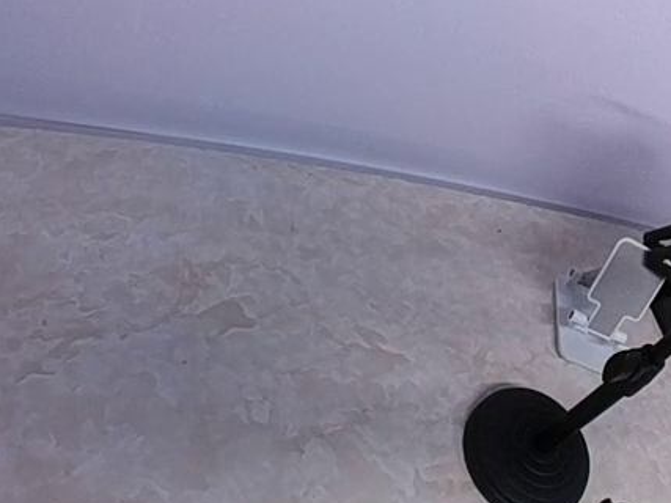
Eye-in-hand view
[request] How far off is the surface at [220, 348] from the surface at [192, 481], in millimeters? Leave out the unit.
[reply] 102
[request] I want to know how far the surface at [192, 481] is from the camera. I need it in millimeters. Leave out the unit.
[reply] 315
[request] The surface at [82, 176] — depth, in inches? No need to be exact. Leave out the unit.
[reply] 18
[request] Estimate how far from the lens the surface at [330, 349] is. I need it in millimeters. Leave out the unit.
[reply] 413
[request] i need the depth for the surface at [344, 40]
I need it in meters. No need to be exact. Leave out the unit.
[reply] 0.49
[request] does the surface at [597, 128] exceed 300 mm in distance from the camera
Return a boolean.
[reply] true
